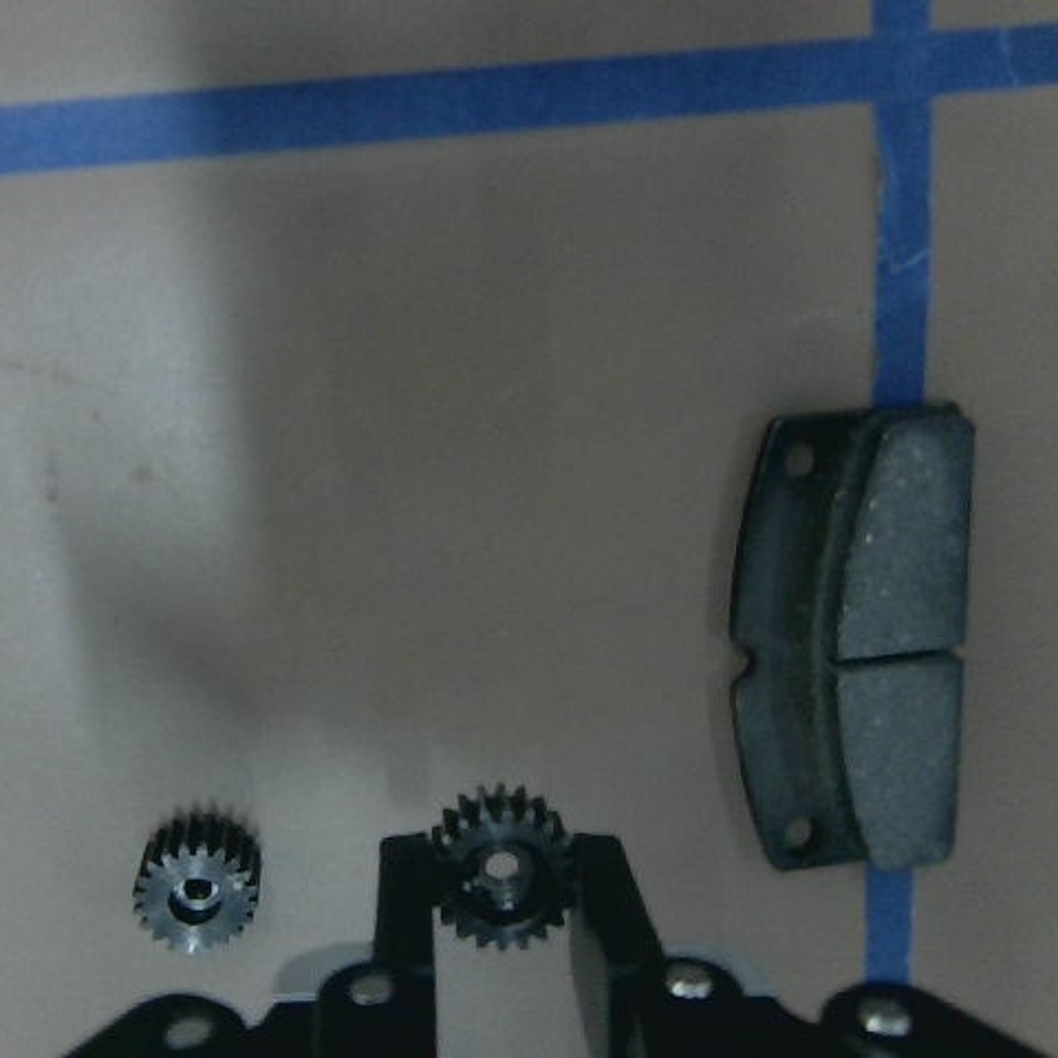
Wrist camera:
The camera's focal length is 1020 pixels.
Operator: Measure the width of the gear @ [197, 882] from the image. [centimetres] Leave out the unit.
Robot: 2.1
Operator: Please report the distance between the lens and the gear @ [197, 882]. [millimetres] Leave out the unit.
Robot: 182
